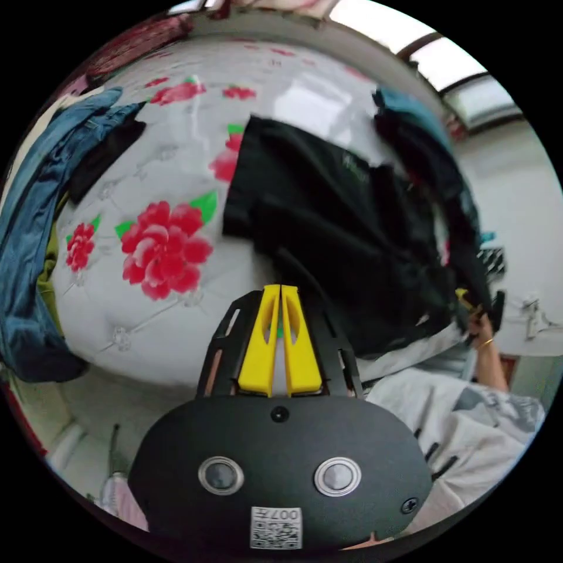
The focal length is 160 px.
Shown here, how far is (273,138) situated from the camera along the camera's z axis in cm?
20.3

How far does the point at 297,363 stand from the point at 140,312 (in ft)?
0.670

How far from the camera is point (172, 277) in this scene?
0.570 feet

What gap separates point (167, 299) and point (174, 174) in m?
0.174

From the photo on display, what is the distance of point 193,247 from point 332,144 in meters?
0.299

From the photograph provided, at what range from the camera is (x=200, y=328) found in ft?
0.601

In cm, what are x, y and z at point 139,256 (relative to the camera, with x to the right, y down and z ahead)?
(-18.2, -3.8, 15.9)

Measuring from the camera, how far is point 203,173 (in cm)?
18.4

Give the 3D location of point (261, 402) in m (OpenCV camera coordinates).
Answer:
(-0.008, 0.040, 0.049)

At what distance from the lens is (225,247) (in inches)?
7.70

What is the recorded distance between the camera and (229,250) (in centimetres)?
19.7

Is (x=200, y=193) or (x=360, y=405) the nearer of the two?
(x=360, y=405)

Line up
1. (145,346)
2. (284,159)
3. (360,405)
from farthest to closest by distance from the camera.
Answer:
(284,159), (145,346), (360,405)

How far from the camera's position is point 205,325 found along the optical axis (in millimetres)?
186

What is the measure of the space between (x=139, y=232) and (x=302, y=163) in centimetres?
25.2

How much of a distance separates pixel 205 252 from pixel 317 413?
0.198 metres

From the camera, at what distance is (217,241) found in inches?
7.58

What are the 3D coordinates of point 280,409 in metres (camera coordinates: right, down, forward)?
(-0.001, 0.043, 0.048)

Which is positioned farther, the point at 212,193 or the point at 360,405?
the point at 212,193

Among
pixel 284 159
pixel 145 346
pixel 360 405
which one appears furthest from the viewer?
pixel 284 159

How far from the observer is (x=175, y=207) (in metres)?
0.173

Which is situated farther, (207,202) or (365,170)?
(365,170)

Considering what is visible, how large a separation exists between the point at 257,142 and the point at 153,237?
21.5 centimetres
